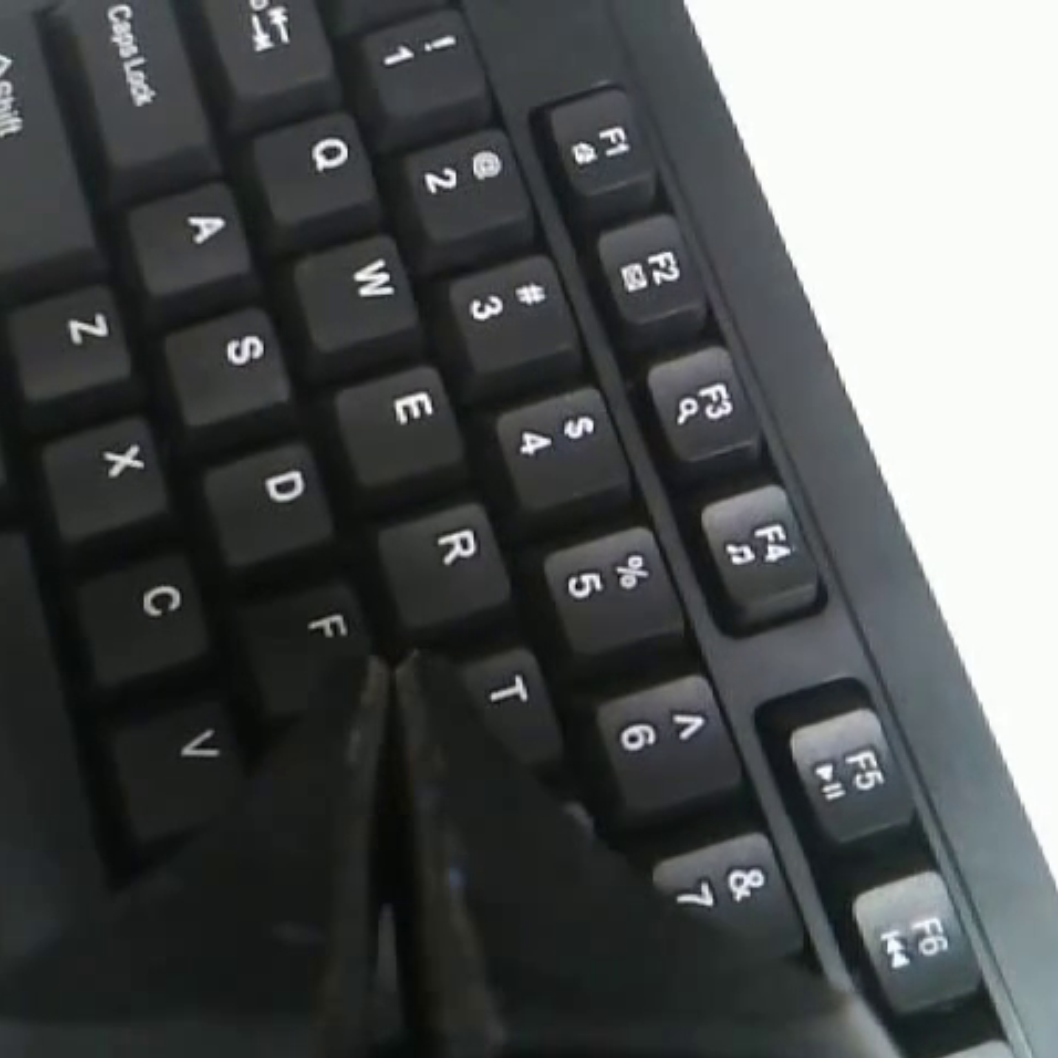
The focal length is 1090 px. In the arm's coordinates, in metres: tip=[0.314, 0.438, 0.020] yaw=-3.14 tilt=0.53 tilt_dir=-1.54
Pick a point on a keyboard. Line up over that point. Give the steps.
Keyboard: pixel (204, 348)
Where the gripper would land: (389, 783)
Gap right in the picture ≈ -0.025 m
Gap up in the picture ≈ 0.053 m
Picture right, in the arm's axes = (cos(yaw), sin(yaw)) = (cos(-3.14), sin(-3.14)) = (-1.000, -0.002)
Picture up, in the arm's axes = (-sin(yaw), cos(yaw)) = (0.002, -1.000)
Move = gap right × picture right + gap up × picture up = -0.025 × (-1.000, -0.002) + 0.053 × (0.002, -1.000) = (0.025, -0.053) m
New position = tip + move = (0.314, 0.438) + (0.025, -0.053) = (0.339, 0.385) m
Length of the move = √(0.025² + (-0.053)²) = 0.059 m
Lined up before moving (within 0.02 m)? 0.059 ≥ 0.02, so no
